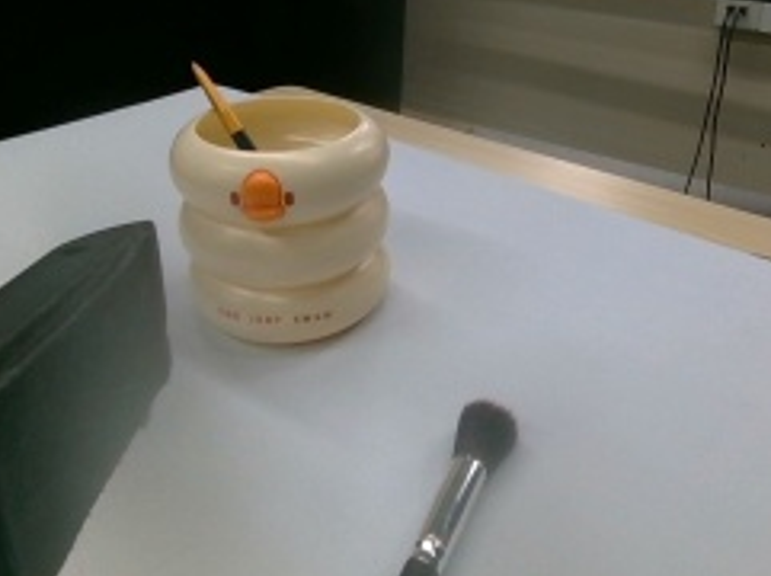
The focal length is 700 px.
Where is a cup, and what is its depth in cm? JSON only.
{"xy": [286, 200], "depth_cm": 29.2}
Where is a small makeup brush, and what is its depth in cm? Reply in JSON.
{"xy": [484, 440], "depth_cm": 26.6}
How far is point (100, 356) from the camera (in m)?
0.07
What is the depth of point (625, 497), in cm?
25.8
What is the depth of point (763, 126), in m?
1.46
